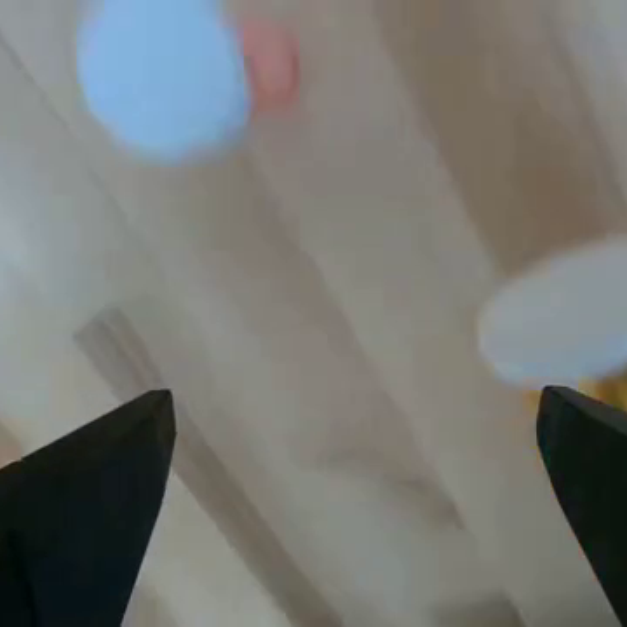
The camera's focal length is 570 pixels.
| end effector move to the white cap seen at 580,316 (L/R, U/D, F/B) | Right: 60 mm, up: 5 mm and forward: 38 mm. |
